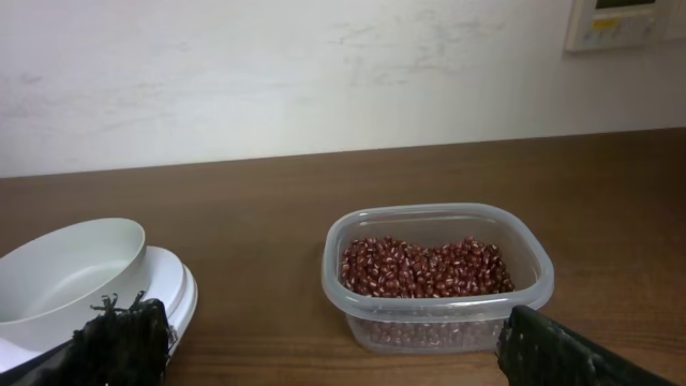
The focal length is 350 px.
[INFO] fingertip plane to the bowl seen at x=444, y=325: 105 mm
